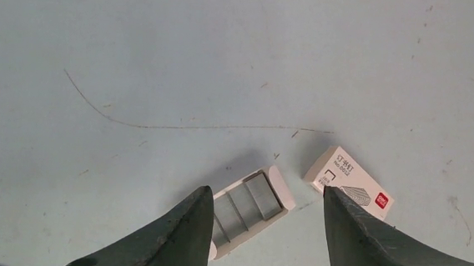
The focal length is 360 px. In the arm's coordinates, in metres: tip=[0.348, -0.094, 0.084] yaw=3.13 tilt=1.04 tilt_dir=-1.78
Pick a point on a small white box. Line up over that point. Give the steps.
Small white box: pixel (336, 171)
Going straight down, the gripper lands at: (231, 194)
Offset right in the picture ≈ 0.062 m
Offset up in the picture ≈ 0.015 m
Picture right, in the arm's axes = (cos(yaw), sin(yaw)) = (cos(3.13), sin(3.13)) = (-1.000, 0.012)
Picture up, in the arm's axes = (-sin(yaw), cos(yaw)) = (-0.012, -1.000)
Move = offset right · picture right + offset up · picture up = 0.062 · (-1.000, 0.012) + 0.015 · (-0.012, -1.000) = (-0.062, -0.014) m
Target = tip + move = (0.348, -0.094) + (-0.062, -0.014) = (0.286, -0.108) m
Distance to move = √((-0.062)² + (-0.014)²) = 0.064 m
Lined up before the move (within 0.02 m)? 0.064 ≥ 0.02, so no
